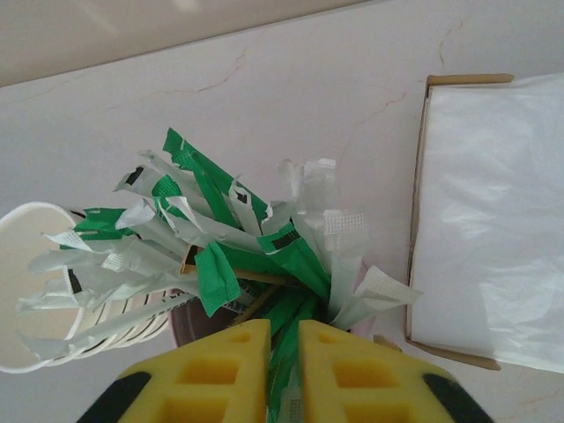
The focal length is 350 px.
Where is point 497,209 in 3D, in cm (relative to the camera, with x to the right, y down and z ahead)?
(15.6, -0.2, 24.7)

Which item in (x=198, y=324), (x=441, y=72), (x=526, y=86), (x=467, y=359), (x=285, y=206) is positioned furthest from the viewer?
(x=441, y=72)

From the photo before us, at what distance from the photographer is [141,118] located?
43.2 cm

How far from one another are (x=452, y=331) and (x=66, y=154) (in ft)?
1.60

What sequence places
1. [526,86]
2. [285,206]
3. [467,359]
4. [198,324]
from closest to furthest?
[285,206] → [198,324] → [467,359] → [526,86]

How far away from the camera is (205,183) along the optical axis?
12.6 centimetres

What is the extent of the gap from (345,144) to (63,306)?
27.8 cm

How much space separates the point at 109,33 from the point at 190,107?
0.16 m

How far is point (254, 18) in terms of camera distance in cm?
41.3

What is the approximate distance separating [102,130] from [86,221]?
374 millimetres

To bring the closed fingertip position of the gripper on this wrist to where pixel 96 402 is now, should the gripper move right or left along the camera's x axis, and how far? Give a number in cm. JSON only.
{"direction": "left", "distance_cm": 3.1}

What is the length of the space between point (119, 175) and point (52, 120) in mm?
161

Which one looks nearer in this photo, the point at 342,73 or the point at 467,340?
the point at 467,340

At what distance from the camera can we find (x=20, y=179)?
0.48m

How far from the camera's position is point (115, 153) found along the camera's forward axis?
43.3 centimetres

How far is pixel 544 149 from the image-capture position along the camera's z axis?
0.805ft

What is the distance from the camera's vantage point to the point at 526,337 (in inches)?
8.85

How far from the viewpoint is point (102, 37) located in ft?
1.46

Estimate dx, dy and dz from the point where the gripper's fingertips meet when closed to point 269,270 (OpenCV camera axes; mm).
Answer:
(-6, -11, 38)

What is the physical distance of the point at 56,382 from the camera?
390mm

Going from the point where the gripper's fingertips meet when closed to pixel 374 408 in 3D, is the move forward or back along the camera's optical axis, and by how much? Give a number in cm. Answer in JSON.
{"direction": "back", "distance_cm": 3.5}

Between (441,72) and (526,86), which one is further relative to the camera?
(441,72)

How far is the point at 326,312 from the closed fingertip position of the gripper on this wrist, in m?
0.04

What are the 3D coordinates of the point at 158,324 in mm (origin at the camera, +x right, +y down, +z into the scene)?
(-83, 77, 235)

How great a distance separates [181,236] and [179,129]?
319 mm

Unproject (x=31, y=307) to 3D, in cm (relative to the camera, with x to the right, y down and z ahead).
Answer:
(-9.0, 3.4, 12.3)

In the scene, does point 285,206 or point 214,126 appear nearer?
point 285,206
